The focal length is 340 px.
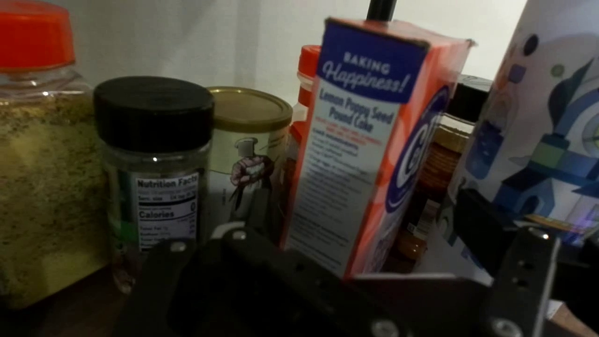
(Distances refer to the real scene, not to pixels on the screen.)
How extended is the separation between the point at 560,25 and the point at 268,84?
41.4 cm

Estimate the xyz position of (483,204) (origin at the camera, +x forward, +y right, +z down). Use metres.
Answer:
(0.141, 0.074, 0.014)

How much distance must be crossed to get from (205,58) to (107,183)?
294 millimetres

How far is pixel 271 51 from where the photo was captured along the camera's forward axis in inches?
19.39

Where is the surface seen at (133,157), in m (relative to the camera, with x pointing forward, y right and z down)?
(0.157, -0.077, -0.005)

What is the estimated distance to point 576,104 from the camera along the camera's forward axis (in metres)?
0.13

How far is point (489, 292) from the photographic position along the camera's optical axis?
3.16 inches

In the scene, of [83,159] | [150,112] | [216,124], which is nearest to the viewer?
[150,112]

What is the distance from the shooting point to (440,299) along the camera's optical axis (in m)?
0.09

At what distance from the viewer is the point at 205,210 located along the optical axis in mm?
197

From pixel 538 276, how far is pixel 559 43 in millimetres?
98

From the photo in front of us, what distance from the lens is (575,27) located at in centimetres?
13.0

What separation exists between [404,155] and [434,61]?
0.126ft

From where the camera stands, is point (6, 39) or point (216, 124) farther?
point (216, 124)

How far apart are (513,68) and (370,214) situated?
0.09m

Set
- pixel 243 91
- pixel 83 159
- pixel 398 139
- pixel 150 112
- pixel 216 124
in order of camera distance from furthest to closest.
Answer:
pixel 243 91, pixel 216 124, pixel 83 159, pixel 150 112, pixel 398 139

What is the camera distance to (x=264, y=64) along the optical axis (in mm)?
493

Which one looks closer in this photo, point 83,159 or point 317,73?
point 317,73

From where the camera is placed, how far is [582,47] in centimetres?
12.9

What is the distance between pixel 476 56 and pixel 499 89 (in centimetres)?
104.6

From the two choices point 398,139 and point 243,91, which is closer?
point 398,139

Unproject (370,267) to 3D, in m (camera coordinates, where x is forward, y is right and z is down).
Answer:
(0.180, 0.036, 0.051)

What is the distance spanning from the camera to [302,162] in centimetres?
14.4
